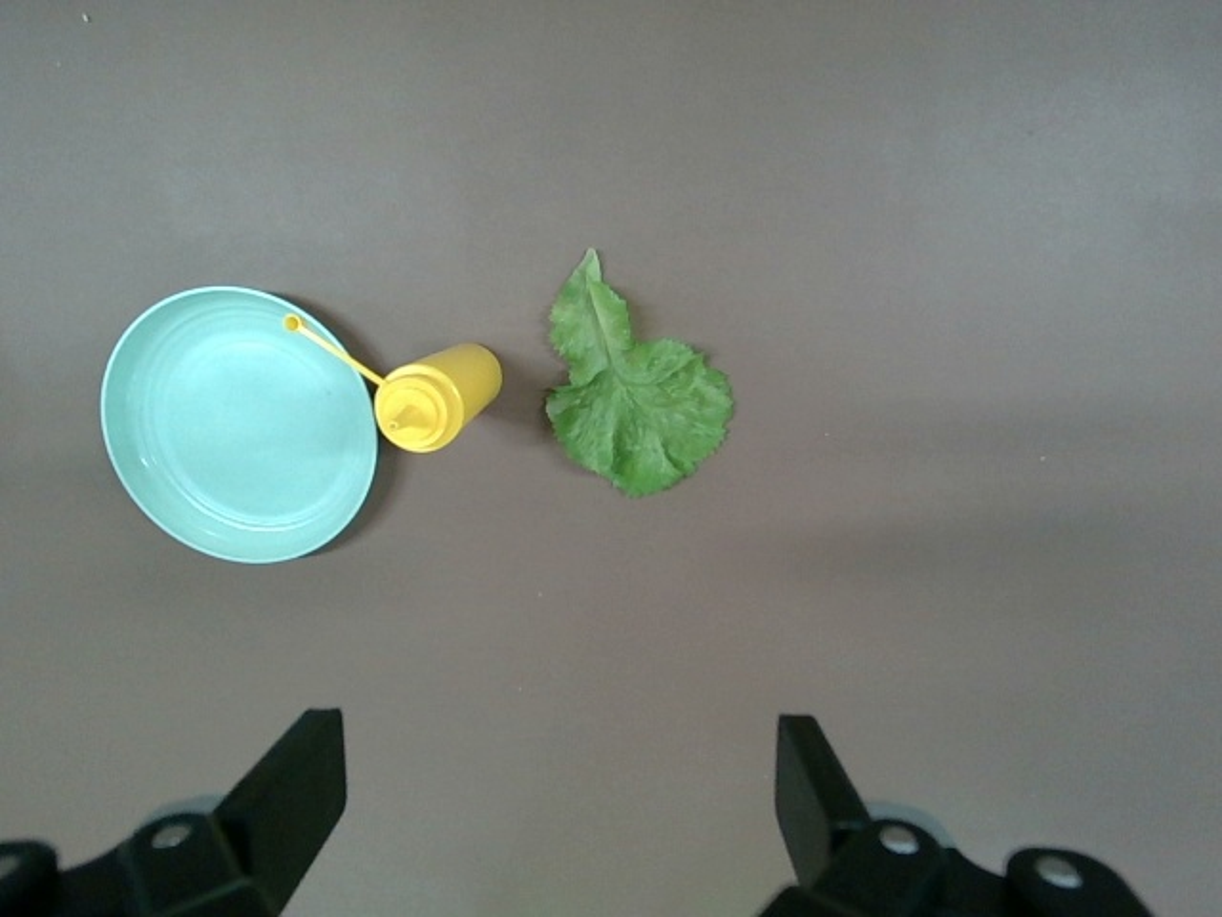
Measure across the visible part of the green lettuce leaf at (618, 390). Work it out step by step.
Actual size: about 14.1 cm
Opposite edges: (551, 326), (697, 464)
Size in pixels = sqrt((697 - 551)^2 + (464 - 326)^2) = 201 px
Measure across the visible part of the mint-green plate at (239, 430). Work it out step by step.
Actual size: about 19.8 cm
Opposite edges: (136, 321), (343, 528)
Size in pixels = sqrt((343 - 136)^2 + (528 - 321)^2) = 293 px
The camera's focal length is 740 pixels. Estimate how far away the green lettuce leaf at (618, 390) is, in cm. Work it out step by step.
Distance = focal length * actual size / size in pixels = 740 * 14.1 / 201 = 51.9 cm
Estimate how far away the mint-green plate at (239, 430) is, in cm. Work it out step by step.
Distance = focal length * actual size / size in pixels = 740 * 19.8 / 293 = 50.0 cm
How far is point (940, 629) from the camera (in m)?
0.557
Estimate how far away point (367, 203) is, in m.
0.502
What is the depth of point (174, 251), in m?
0.515
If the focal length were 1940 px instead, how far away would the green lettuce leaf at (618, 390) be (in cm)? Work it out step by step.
Distance = focal length * actual size / size in pixels = 1940 * 14.1 / 201 = 136.1 cm
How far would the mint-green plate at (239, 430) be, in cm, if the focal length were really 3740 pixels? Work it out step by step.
Distance = focal length * actual size / size in pixels = 3740 * 19.8 / 293 = 252.7 cm
